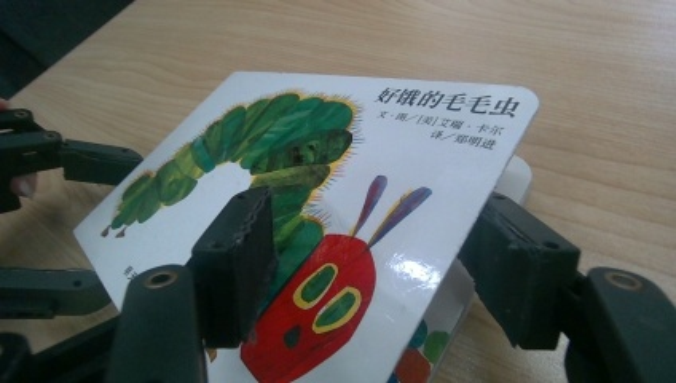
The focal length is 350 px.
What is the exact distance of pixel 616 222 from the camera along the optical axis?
0.114m

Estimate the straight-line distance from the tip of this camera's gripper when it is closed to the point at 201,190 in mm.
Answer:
74

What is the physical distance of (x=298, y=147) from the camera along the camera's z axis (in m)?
0.128

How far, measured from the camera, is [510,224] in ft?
0.244

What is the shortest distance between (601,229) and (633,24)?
111 mm

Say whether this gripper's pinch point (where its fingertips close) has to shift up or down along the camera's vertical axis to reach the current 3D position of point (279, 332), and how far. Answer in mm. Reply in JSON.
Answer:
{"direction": "down", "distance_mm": 27}

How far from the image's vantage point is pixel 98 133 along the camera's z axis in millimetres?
264

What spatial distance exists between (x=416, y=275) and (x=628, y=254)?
0.264ft

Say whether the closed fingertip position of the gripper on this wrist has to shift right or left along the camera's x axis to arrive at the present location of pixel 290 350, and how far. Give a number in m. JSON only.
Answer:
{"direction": "left", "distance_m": 0.019}

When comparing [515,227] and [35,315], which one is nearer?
[515,227]

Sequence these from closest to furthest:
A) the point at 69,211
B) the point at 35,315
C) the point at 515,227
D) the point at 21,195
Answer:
the point at 515,227, the point at 35,315, the point at 21,195, the point at 69,211

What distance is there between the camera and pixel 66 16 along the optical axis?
890 mm

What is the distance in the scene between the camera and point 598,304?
0.056 m

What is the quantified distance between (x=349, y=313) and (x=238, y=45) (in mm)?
255

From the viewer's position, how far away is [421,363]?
0.105 meters

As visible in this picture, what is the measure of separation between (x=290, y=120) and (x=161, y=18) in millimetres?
317

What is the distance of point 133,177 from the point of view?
0.600 ft

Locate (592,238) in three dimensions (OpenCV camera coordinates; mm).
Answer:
(84, 16, 113)

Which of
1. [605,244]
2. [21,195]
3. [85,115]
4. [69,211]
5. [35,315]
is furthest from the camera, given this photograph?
[85,115]

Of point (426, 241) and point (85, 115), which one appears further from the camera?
point (85, 115)

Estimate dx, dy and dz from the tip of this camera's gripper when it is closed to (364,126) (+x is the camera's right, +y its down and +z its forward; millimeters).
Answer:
(0, -28, 3)

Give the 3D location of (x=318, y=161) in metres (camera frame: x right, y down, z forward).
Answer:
(-0.006, -0.010, 0.114)

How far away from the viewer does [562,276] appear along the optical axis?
6.5cm

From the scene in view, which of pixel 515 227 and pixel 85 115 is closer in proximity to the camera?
pixel 515 227

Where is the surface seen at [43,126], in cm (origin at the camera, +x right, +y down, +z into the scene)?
(-26.1, -5.7, 30.5)

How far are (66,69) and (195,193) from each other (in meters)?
0.355

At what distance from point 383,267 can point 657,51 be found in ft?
0.528
